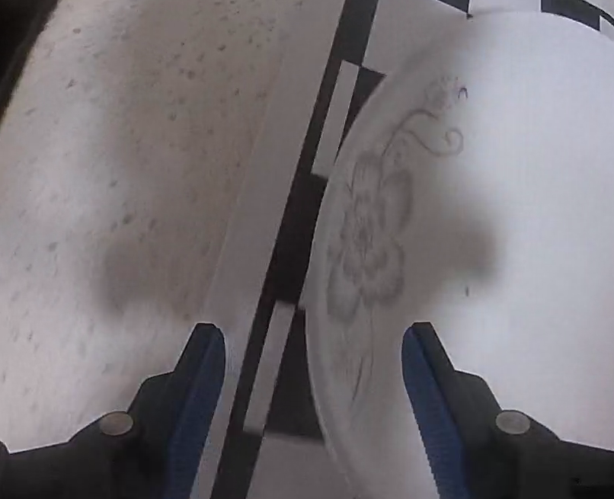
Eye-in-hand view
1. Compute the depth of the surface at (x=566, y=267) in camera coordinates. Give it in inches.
That's 8 inches.
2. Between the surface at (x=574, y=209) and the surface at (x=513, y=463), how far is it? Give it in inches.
6 inches or so.
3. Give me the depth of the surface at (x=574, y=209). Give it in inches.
About 8 inches from the camera.
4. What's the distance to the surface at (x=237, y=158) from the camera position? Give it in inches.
Roughly 7 inches.
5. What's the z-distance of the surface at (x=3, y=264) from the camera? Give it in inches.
Maybe 6 inches.
